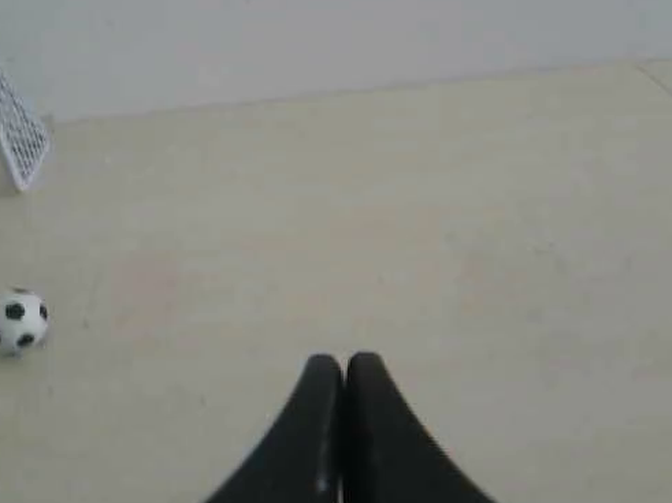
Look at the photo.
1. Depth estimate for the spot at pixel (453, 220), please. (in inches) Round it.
The depth is 19 in.
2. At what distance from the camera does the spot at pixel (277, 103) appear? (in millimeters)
673 mm from the camera.
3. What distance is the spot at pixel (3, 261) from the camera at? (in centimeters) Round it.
I'd estimate 48 cm.
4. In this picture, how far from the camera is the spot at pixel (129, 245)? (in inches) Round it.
That's 19 in.
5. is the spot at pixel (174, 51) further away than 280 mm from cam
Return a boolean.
True
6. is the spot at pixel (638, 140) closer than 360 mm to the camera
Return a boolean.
False
